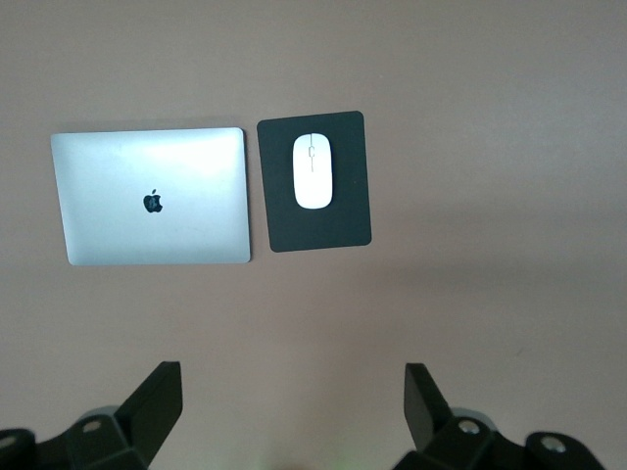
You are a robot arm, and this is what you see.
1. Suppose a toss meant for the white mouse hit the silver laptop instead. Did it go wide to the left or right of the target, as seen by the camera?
left
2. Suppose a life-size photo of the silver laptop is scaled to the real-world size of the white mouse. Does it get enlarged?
no
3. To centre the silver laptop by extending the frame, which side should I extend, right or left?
left
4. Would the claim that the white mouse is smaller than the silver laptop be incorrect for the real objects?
no
